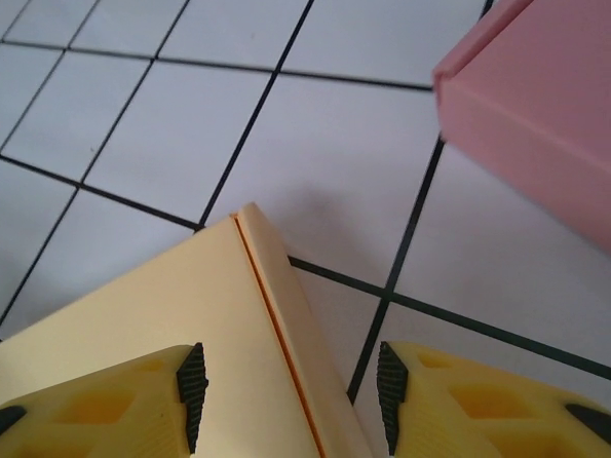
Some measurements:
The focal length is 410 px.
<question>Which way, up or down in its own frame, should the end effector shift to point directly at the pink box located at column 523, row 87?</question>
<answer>Up.</answer>
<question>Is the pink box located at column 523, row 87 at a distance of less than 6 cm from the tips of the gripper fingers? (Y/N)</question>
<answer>N.</answer>
